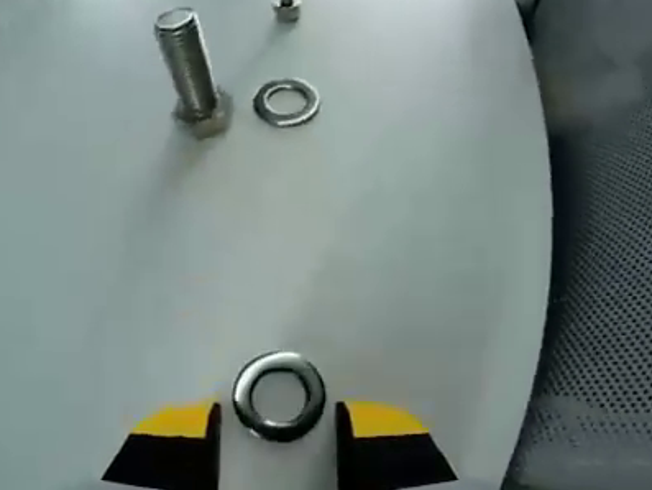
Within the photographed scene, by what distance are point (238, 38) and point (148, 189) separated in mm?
127

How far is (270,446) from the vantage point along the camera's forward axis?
0.118 m

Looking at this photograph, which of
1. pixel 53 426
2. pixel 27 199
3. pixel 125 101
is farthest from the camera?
pixel 125 101

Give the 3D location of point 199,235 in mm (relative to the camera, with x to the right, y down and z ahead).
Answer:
(-56, -4, 146)

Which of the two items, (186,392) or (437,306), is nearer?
(186,392)

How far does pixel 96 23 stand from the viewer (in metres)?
0.209

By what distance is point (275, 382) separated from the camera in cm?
12.8

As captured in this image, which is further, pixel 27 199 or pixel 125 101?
pixel 125 101

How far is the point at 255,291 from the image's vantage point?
0.140m

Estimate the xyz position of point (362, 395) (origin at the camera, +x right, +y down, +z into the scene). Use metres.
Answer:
(0.016, 0.060, 0.129)

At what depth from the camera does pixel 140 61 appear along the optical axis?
0.616ft

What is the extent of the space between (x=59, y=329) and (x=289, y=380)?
0.109 m

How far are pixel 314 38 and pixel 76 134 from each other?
166mm

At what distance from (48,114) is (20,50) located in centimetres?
15.4

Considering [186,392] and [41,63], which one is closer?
[186,392]

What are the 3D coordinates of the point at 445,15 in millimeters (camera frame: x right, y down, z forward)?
(111, -193, 238)

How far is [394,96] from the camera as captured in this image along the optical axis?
0.621ft

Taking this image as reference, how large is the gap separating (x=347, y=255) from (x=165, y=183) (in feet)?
0.308

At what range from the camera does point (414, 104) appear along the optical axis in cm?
18.9

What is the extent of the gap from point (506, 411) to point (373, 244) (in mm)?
102

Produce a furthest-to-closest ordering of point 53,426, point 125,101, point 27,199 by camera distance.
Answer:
point 125,101 > point 27,199 > point 53,426

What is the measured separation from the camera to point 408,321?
14.2cm

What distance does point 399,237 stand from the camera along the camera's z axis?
156mm
